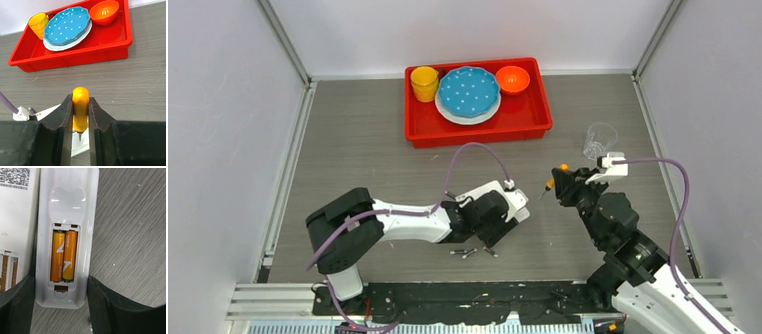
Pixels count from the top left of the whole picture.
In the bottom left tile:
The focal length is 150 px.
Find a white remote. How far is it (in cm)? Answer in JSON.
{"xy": [68, 214], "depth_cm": 12.2}
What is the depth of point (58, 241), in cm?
12.5
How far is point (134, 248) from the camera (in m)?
0.15
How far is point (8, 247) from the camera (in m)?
0.13
